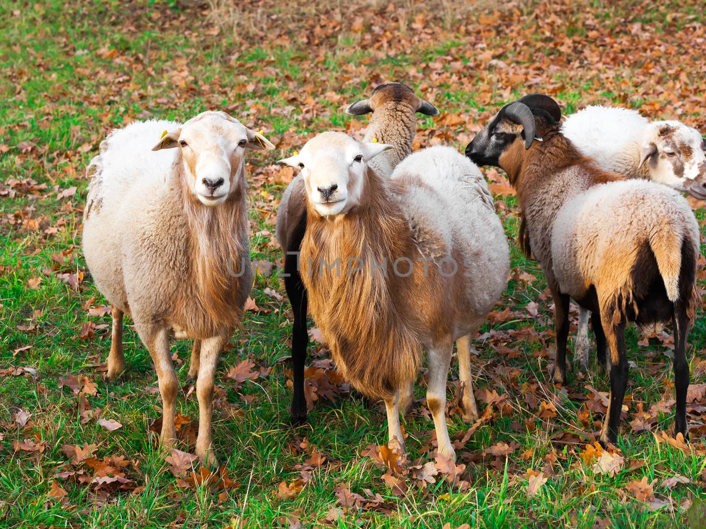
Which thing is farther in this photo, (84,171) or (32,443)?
(84,171)

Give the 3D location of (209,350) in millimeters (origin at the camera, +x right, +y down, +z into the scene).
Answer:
(-864, 517, 4389)

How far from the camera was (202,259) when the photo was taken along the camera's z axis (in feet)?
13.9

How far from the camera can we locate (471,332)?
477 centimetres

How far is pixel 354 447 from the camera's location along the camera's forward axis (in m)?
4.49

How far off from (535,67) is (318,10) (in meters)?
5.17

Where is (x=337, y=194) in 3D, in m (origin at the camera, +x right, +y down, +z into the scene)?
(-0.08, -0.35, 3.62)

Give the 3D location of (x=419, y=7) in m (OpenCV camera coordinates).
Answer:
(1.33, -5.15, 14.67)

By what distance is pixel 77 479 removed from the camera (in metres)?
4.09

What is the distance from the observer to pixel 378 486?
401cm

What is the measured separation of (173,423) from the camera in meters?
4.47

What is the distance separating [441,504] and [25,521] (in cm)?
209

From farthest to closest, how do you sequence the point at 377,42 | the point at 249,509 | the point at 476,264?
the point at 377,42
the point at 476,264
the point at 249,509

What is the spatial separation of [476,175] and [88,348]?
3.17 m

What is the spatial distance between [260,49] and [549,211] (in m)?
9.13

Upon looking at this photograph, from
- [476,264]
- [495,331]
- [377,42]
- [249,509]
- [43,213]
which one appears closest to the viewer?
[249,509]

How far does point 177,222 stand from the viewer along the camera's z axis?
170 inches

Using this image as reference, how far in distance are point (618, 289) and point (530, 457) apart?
109 cm

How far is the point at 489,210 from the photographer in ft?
16.6

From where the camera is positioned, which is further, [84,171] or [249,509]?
[84,171]

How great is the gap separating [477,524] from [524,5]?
12731 mm

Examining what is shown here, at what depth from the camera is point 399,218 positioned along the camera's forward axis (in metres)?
4.06
